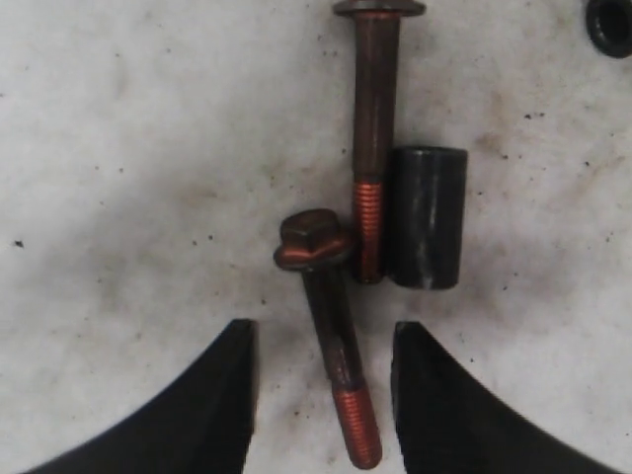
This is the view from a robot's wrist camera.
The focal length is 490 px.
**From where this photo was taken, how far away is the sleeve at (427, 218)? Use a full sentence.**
The camera depth at the sleeve at (427, 218) is 11.5 centimeters.

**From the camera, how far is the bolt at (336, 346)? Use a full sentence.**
From where the picture was taken, the bolt at (336, 346) is about 12.5 centimeters away.

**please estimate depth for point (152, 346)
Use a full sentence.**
From the viewpoint of this photo, point (152, 346) is 12.6 centimeters away.

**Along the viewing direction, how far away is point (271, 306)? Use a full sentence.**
Relative to the camera, point (271, 306) sits at a depth of 12.9 centimeters.

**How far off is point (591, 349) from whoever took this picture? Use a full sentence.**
From where the picture was taken, point (591, 349) is about 14.8 centimeters away.

